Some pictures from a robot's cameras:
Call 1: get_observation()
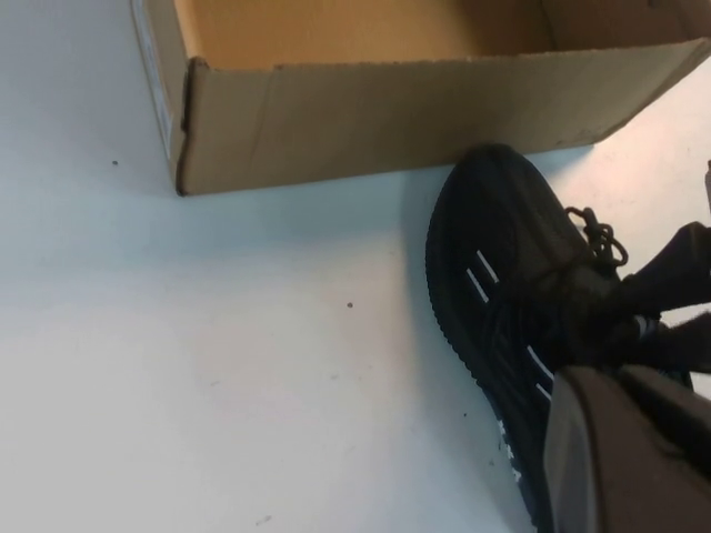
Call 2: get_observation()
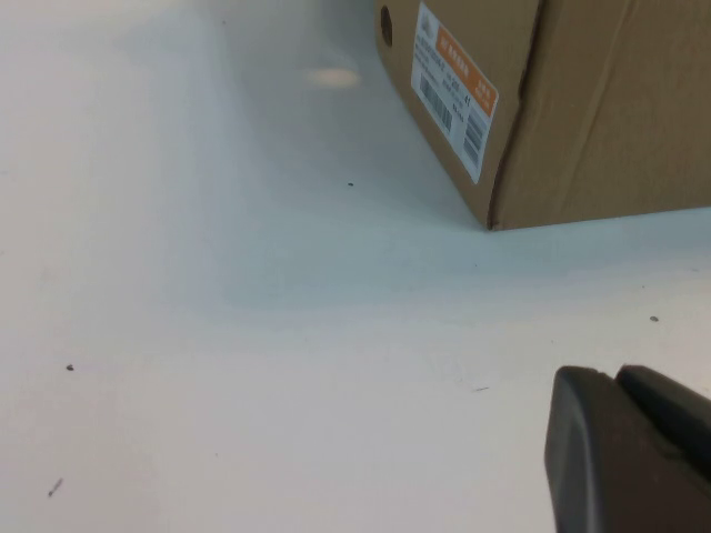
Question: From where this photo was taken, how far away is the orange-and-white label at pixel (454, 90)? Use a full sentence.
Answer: In camera coordinates, the orange-and-white label at pixel (454, 90) has a depth of 34.6 centimetres.

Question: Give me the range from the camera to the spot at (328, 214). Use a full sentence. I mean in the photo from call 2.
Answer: Looking through the camera, the spot at (328, 214) is about 33.9 centimetres away.

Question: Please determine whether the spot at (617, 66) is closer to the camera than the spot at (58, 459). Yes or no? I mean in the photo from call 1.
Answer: no

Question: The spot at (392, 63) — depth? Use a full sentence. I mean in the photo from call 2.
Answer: Relative to the camera, the spot at (392, 63) sits at a depth of 44.1 centimetres.

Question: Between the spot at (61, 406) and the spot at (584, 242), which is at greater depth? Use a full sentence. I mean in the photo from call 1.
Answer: Of the spot at (61, 406) and the spot at (584, 242), the one sitting further away is the spot at (584, 242).

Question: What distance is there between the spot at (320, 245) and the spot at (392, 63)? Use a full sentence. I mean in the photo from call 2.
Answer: A straight line from the spot at (320, 245) to the spot at (392, 63) would be 17.8 centimetres long.

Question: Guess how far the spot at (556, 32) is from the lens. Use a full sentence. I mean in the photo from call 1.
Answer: From the lens, the spot at (556, 32) is about 53.1 centimetres away.

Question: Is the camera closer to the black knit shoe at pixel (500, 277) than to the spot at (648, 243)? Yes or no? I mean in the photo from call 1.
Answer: yes

